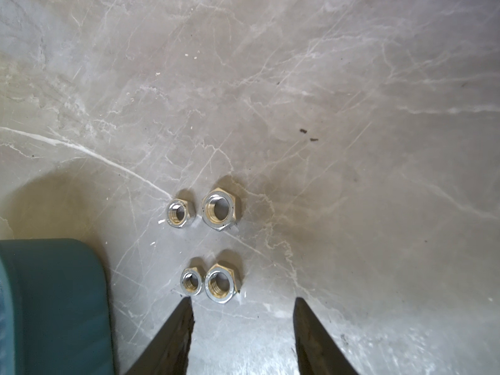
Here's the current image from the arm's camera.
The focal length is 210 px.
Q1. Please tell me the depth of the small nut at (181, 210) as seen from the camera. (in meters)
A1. 0.159 m

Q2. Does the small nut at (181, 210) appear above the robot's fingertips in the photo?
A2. yes

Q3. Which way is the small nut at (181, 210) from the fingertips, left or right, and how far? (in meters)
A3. left by 0.043 m

